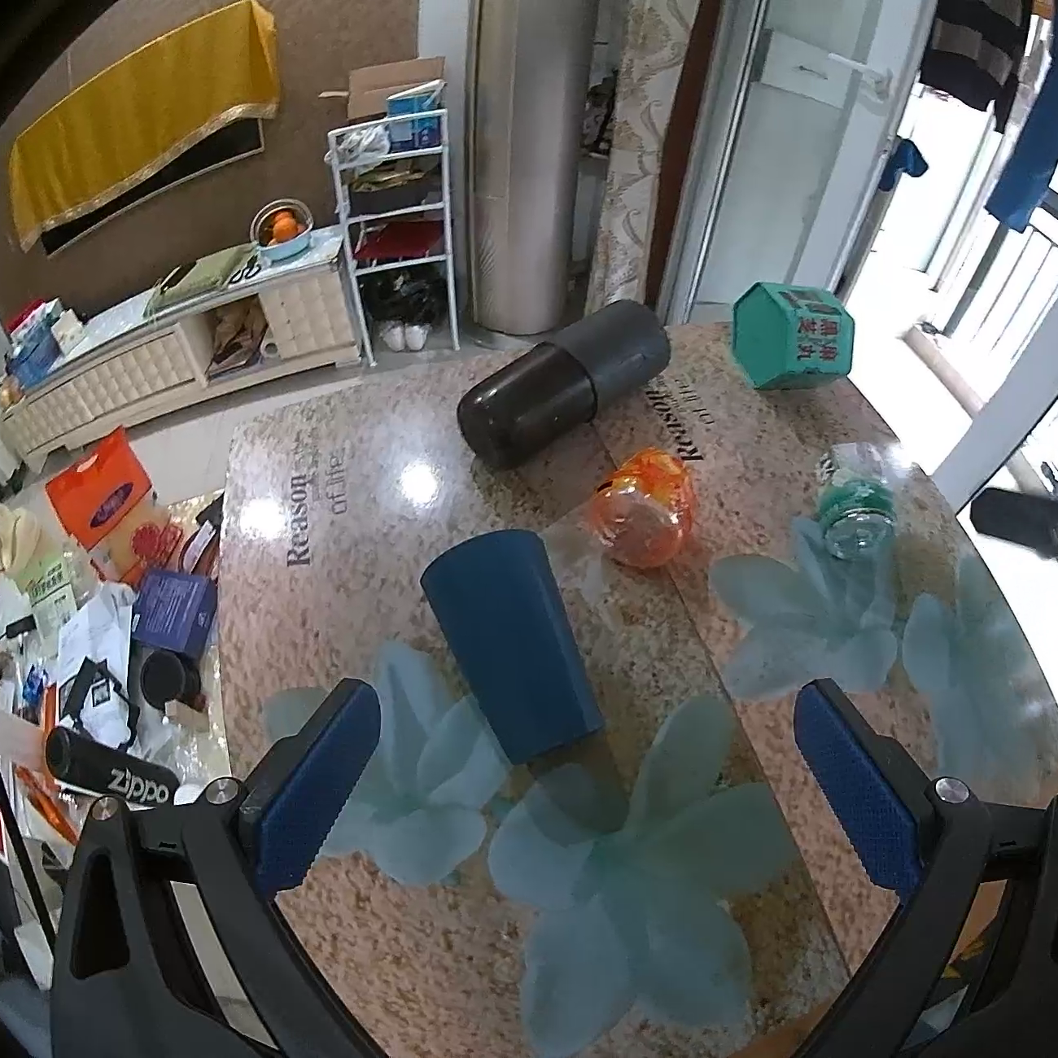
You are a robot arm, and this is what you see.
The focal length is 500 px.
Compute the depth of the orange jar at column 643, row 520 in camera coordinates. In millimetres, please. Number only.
309

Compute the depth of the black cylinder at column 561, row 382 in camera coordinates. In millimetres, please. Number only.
348

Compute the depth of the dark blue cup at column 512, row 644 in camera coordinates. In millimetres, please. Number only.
245

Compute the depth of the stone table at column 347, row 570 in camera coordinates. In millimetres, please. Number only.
321

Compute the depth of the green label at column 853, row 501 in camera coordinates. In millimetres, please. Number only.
335

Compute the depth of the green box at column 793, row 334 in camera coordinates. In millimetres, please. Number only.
397

